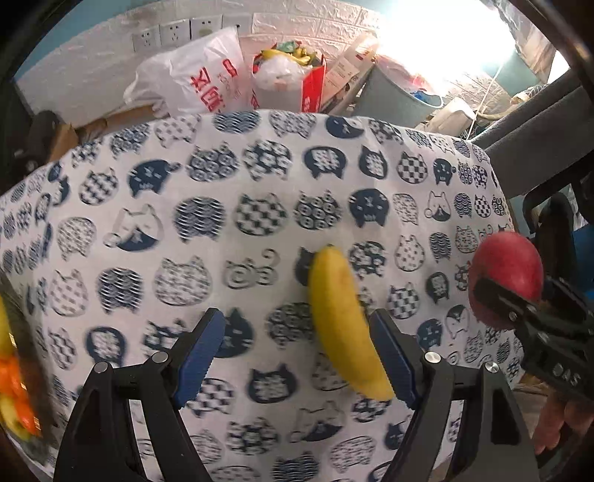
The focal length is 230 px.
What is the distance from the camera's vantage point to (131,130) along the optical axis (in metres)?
0.145

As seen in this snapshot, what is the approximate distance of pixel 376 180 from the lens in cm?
20.0

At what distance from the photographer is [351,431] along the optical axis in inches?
5.76

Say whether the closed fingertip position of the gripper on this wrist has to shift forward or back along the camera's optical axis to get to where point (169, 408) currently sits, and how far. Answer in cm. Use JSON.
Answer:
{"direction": "back", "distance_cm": 8.3}

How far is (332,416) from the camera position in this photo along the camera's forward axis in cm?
15.0

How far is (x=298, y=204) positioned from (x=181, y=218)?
0.095 meters

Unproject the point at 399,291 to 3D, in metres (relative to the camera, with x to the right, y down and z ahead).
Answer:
(0.097, 0.039, 0.195)

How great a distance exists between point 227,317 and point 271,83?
47.3cm

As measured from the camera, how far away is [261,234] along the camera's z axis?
6.88 inches

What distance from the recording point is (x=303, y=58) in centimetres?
43.7

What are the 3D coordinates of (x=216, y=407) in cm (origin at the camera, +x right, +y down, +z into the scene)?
(-5.8, 11.7, 13.3)

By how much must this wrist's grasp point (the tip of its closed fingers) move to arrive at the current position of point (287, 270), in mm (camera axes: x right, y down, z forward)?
(-6, -19, 45)

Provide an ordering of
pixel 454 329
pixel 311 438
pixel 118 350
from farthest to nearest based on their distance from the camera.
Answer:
pixel 454 329
pixel 311 438
pixel 118 350

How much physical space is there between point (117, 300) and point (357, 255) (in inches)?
7.77

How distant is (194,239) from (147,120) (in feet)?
2.379

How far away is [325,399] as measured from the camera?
0.155 m

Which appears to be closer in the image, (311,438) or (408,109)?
(311,438)

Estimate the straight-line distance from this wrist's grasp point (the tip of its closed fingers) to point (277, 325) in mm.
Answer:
41

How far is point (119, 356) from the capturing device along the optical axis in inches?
4.57

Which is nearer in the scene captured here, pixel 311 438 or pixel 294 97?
pixel 311 438

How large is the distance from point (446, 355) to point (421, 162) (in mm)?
213

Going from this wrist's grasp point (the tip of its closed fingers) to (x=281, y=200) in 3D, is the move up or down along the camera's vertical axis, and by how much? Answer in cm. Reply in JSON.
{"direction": "up", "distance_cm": 7.5}

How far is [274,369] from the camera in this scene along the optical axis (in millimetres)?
153

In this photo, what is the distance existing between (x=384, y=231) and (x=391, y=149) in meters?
0.090

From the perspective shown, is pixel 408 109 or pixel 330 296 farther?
pixel 408 109

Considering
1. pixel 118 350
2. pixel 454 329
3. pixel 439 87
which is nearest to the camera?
pixel 118 350

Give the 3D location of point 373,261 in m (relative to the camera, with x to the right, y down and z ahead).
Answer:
(0.069, 0.010, 0.194)
